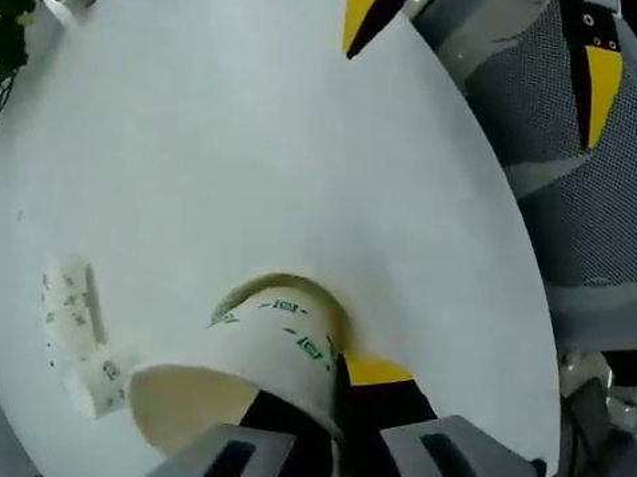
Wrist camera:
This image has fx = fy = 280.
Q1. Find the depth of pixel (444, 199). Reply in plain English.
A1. I'd estimate 22.2 cm.

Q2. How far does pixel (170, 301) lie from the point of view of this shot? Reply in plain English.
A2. 22.9 cm, roughly.

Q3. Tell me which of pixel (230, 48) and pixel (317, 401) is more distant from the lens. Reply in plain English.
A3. My answer is pixel (230, 48).

